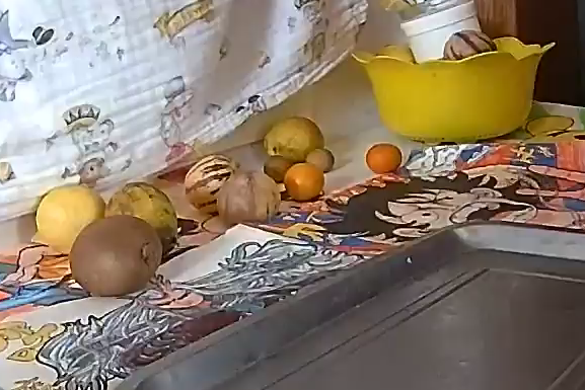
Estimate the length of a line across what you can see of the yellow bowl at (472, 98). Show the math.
True size ≈ 16.8 cm
Edges: (376, 98), (533, 85)
Apparent size = √((533 − 376)² + (98 − 85)²) = 158 px
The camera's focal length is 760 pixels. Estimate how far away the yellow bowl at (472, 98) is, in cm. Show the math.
Depth = focal length × true size ÷ apparent size = 760 × 16.8 ÷ 158 = 80.8 cm
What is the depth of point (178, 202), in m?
0.644
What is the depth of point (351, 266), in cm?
43.6
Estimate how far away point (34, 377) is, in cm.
32.8
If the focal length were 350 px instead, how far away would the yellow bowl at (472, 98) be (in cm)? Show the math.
Depth = focal length × true size ÷ apparent size = 350 × 16.8 ÷ 158 = 37.2 cm
